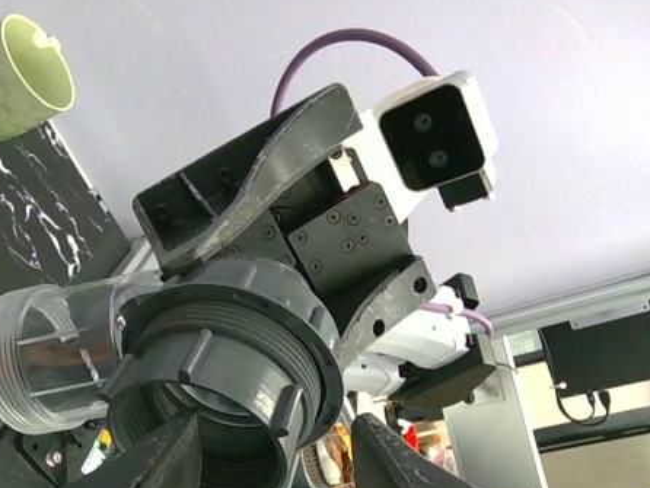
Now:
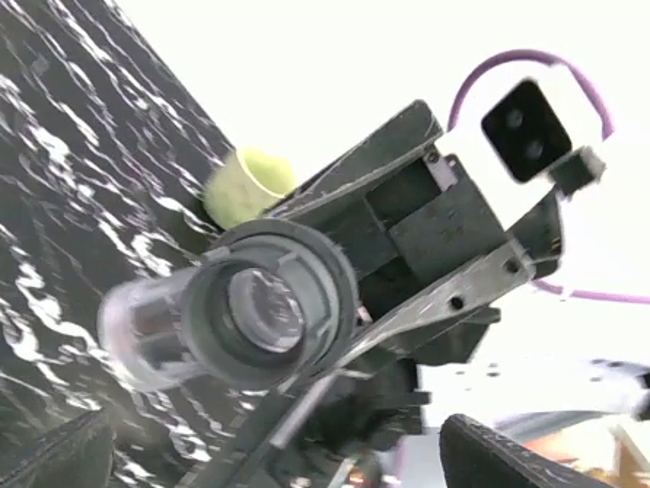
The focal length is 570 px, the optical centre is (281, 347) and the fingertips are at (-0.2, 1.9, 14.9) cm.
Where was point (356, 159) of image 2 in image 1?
[279, 152]
